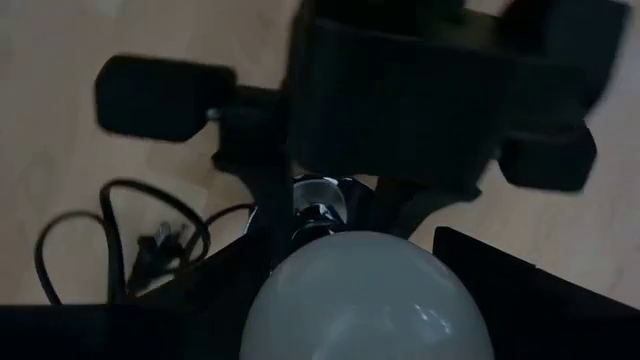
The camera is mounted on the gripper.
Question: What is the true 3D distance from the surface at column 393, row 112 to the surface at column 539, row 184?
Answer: 0.089 meters

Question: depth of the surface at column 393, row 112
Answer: 0.062 meters

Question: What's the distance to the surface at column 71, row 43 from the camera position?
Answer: 0.190 meters

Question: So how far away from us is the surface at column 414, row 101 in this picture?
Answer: 0.061 meters

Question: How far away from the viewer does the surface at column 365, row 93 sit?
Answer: 0.060 meters

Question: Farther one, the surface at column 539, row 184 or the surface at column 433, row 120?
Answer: the surface at column 539, row 184

